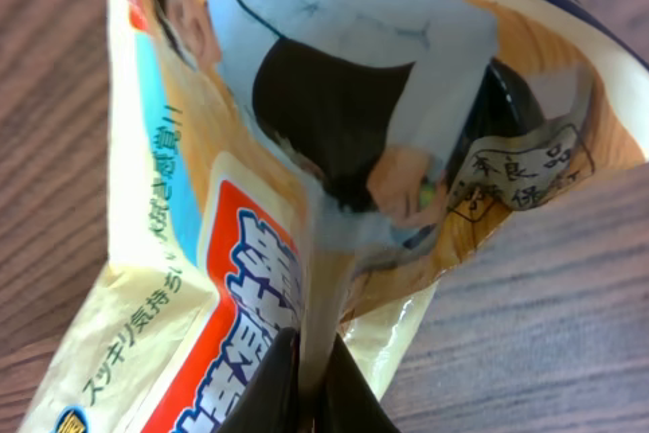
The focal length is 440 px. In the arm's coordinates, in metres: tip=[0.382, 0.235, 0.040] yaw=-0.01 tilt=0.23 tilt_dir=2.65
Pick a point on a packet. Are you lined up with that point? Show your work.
Packet: at (489, 104)
Going straight down, the gripper lands at: (338, 258)
Offset right in the picture ≈ 0.037 m
Offset up in the picture ≈ 0.050 m
Picture right, in the arm's axes = (cos(yaw), sin(yaw)) = (cos(-0.01), sin(-0.01)) = (1.000, -0.010)
Picture up, in the arm's axes = (-sin(yaw), cos(yaw)) = (0.010, 1.000)
Move = offset right · picture right + offset up · picture up = 0.037 · (1.000, -0.010) + 0.050 · (0.010, 1.000) = (0.037, 0.050) m
Goal = tip + move = (0.382, 0.235) + (0.037, 0.050) = (0.419, 0.285) m
Length of the move = √(0.037² + 0.050²) = 0.062 m
Lined up (within 0.02 m)? 0.062 ≥ 0.02, so no
